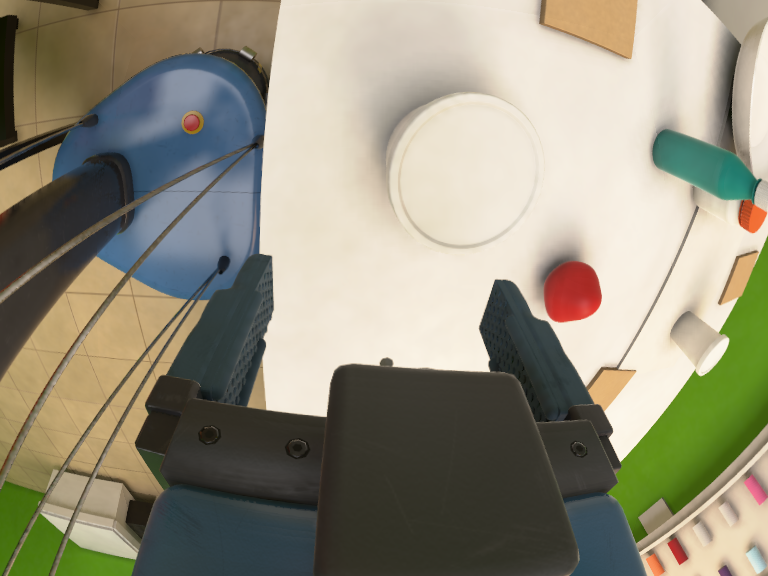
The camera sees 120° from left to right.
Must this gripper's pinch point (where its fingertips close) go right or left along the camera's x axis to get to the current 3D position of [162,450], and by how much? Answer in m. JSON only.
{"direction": "left", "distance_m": 0.049}

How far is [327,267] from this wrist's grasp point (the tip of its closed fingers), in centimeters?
14.0

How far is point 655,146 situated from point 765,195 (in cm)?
12.9

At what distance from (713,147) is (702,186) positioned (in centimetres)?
3.9

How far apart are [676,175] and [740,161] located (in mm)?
75

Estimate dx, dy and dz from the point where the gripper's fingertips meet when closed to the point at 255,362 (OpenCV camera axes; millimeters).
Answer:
(-46, 24, -34)

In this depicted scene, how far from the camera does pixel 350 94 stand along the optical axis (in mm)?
222

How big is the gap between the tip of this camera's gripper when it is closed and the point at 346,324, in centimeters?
17.1

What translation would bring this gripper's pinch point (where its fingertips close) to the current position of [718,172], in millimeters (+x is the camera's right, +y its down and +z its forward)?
(288, -102, 52)

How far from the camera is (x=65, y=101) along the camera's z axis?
66.4cm

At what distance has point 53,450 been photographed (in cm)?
137.1

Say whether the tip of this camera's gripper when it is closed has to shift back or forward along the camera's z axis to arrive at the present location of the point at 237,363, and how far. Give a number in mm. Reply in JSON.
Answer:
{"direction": "back", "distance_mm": 51}

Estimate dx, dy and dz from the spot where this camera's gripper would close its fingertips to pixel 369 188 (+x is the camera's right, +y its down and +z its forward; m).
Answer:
(-0.010, -0.075, 0.103)

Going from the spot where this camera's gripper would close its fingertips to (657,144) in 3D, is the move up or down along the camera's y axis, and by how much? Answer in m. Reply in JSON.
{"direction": "up", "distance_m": 0.145}

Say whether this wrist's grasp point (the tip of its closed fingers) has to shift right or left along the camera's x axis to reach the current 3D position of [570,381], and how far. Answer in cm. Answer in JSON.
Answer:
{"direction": "right", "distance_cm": 5.9}

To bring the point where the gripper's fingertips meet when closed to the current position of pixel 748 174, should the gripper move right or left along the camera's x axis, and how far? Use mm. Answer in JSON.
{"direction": "right", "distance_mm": 309}

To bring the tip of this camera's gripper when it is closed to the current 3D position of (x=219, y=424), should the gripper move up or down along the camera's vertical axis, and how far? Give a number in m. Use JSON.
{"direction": "down", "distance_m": 0.025}

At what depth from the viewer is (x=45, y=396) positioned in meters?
0.178

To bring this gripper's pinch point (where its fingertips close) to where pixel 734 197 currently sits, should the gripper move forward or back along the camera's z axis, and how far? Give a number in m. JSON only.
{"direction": "forward", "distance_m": 0.050}

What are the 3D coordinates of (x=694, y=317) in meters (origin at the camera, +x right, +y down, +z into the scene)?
(0.484, 0.046, 0.426)
